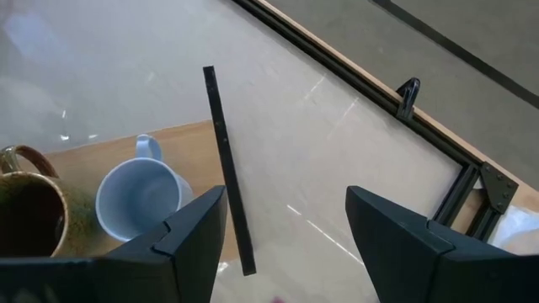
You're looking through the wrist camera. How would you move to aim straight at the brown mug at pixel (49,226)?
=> Left by 29.6 cm, down by 15.9 cm
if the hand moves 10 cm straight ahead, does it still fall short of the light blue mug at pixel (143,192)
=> Yes
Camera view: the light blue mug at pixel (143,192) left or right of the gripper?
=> Left
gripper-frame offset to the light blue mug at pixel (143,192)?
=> Left by 17.7 cm, down by 12.2 cm, forward by 22.5 cm
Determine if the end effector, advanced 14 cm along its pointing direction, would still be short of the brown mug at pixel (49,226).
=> Yes
